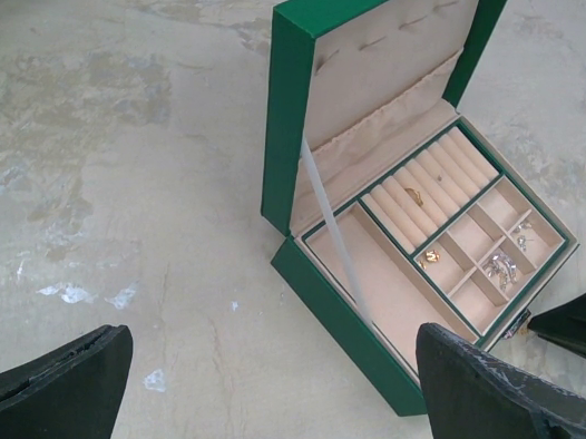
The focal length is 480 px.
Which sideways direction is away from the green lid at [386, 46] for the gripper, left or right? left
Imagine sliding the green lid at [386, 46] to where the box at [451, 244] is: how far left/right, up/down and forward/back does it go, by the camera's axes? 0.074m right, then 0.130m down, then 0.096m forward
